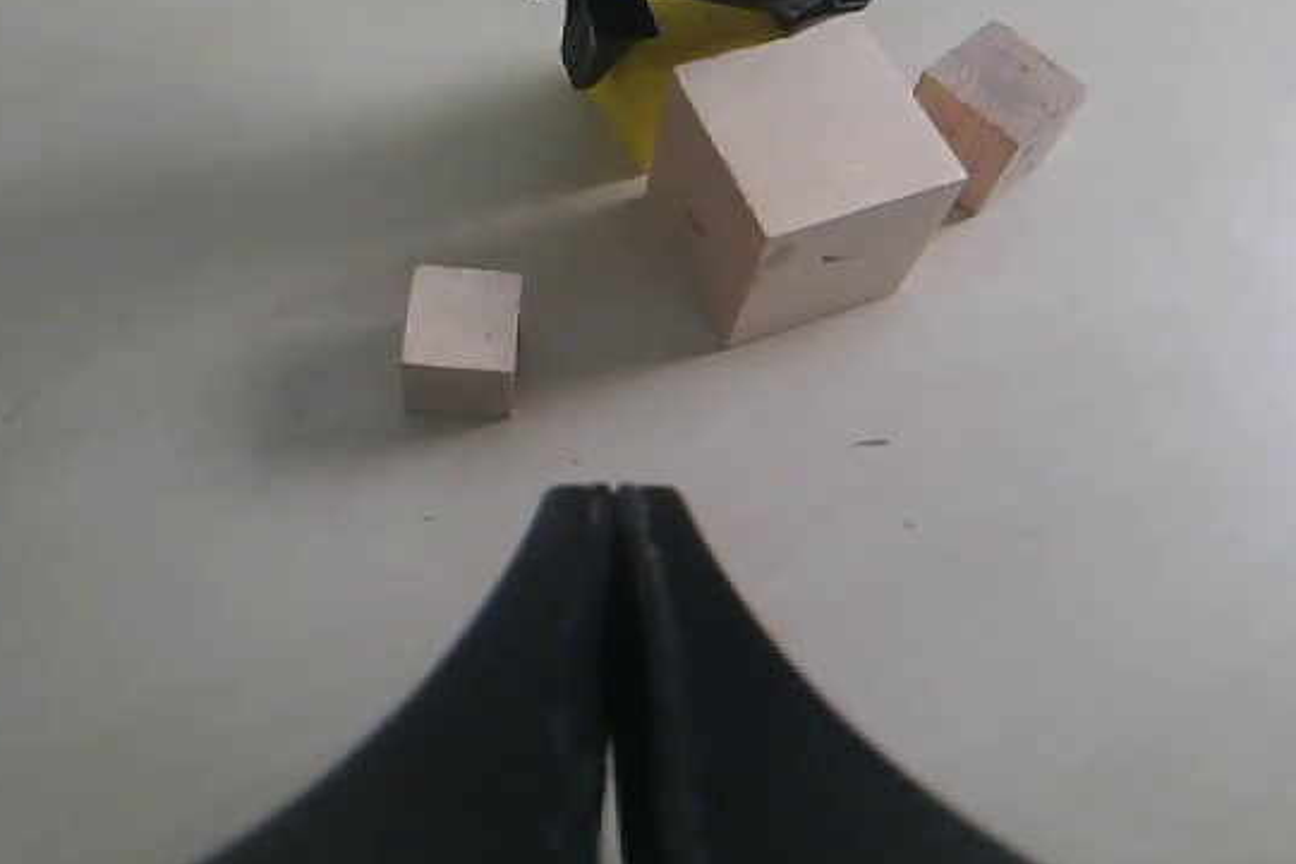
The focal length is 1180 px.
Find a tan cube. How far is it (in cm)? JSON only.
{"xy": [803, 180], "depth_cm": 40.1}
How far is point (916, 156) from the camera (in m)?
0.412
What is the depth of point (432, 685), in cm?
8.0
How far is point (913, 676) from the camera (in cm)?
39.4
